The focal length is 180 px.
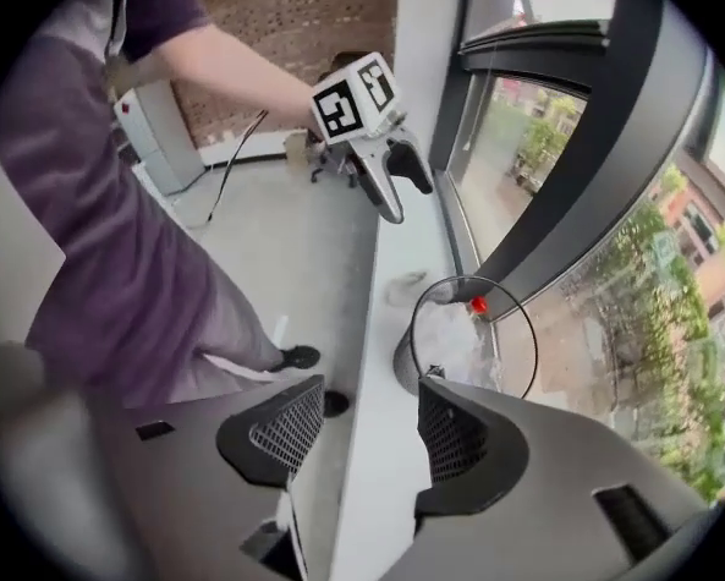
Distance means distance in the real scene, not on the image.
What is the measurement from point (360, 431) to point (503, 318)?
444 mm

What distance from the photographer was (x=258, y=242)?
1.042 metres

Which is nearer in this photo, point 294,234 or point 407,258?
point 407,258

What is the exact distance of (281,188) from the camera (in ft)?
4.228

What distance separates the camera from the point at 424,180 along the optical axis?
9.05 inches

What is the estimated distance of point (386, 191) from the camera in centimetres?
19.7

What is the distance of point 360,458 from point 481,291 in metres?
0.458

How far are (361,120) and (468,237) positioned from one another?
0.545 m

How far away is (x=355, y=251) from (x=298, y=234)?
14.71 inches

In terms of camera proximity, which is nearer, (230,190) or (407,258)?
(407,258)

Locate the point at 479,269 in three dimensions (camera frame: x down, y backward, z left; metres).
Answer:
(-0.048, -0.388, -0.275)

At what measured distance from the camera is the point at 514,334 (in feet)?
1.225

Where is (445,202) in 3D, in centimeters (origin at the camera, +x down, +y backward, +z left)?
(-37.1, -69.5, -35.0)

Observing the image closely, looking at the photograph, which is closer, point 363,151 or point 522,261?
point 363,151

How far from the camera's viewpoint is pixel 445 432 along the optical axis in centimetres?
7.4

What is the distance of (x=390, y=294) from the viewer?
51.2 centimetres

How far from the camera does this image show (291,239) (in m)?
1.055
